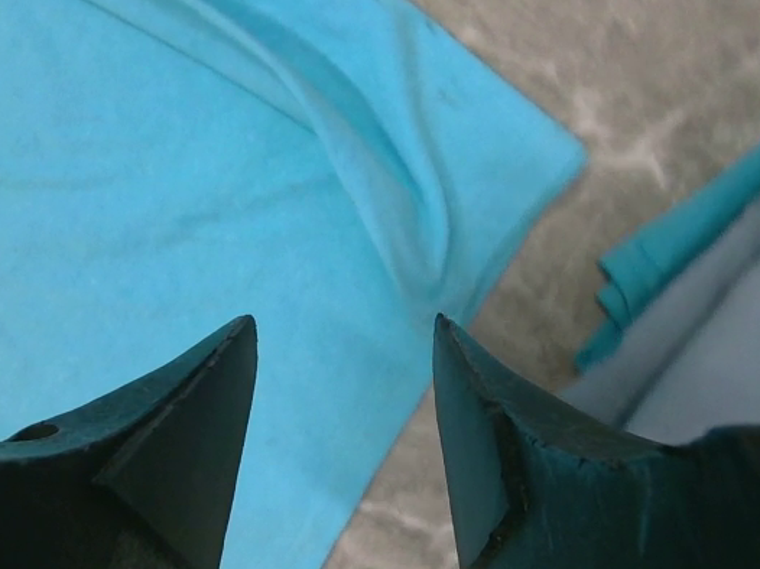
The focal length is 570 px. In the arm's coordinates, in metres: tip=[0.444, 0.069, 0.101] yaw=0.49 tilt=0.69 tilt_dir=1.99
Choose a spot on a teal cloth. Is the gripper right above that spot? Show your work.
Teal cloth: pixel (637, 269)
Spot straight below the gripper: (339, 264)
Offset right in the image: about 0.120 m
Offset up in the image: about 0.000 m
Image right, in the arm's axes = (cos(yaw), sin(yaw)) = (cos(0.49), sin(0.49)) = (0.882, 0.471)
Image up, in the arm's axes = (-sin(yaw), cos(yaw)) = (-0.471, 0.882)
Move = offset right * image right + offset up * image up = 0.120 * (0.882, 0.471) + 0.000 * (-0.471, 0.882) = (0.106, 0.057) m
New position = tip + move = (0.444, 0.069) + (0.106, 0.057) = (0.550, 0.126) m
Distance to move = sqrt(0.106^2 + 0.057^2) = 0.120 m
Lined up (within 0.02 m)? 0.120 >= 0.02, so no
